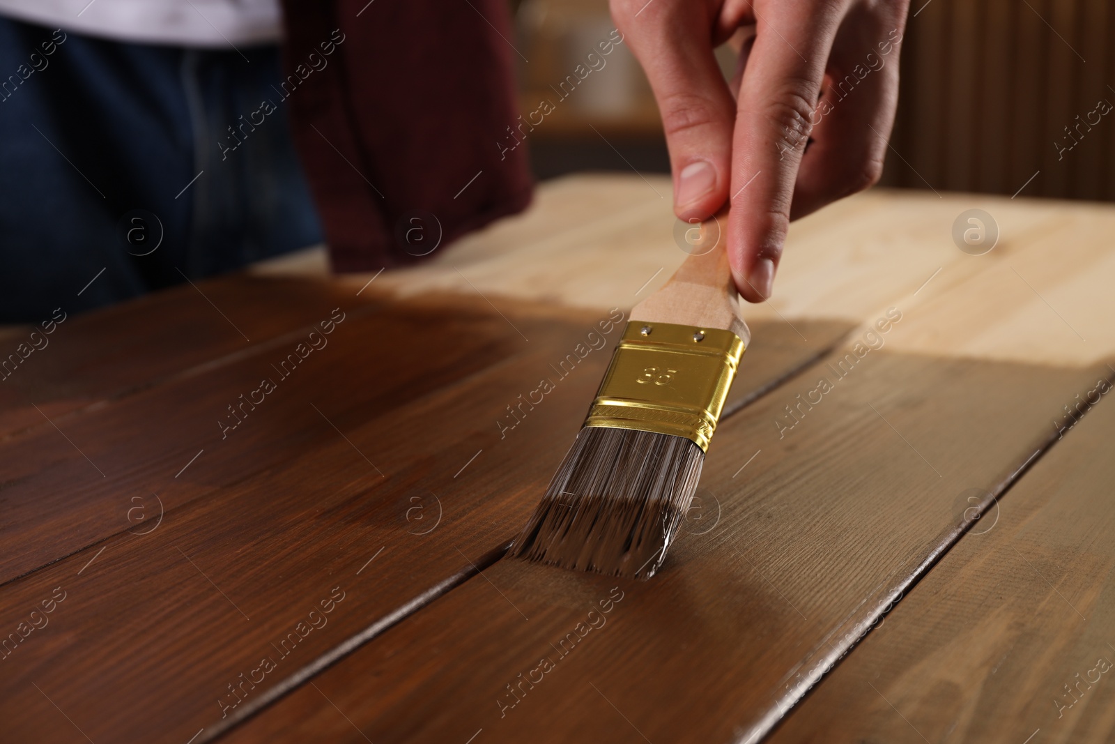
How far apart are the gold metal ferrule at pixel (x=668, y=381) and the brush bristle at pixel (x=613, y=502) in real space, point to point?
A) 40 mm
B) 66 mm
A
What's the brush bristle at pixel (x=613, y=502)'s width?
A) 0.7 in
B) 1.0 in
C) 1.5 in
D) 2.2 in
C
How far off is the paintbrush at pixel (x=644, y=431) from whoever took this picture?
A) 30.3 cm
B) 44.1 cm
B
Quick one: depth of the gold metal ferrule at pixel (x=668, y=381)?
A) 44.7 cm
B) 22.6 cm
A
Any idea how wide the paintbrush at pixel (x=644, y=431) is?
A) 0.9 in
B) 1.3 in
B
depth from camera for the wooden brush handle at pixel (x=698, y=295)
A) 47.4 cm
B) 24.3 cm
A
